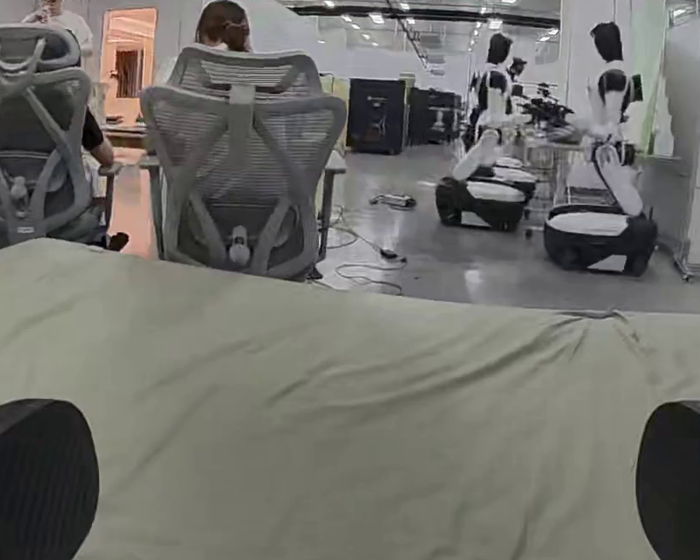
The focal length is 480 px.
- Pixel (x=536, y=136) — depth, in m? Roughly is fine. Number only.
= 3.40
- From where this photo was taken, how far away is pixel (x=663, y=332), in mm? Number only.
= 921
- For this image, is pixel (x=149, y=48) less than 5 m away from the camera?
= no
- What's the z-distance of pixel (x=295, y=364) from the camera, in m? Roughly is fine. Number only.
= 0.82
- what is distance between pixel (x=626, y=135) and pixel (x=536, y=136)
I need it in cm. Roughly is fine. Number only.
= 75
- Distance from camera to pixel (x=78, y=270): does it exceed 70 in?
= no
